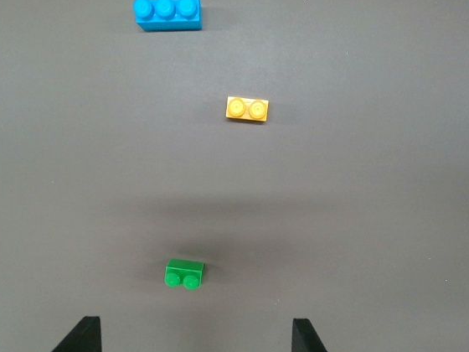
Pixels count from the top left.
Q: Looking from the camera, where would a wedge on the yellow block near [247, 109] stop it from drifting sideways into the blue brick near [167, 12], left or right?
a) right
b) left
A: b
Q: If the picture were mirrored vertically, on which side of the yellow block near [247, 109] would the blue brick near [167, 12] show up, right or left?
a) right
b) left
A: b
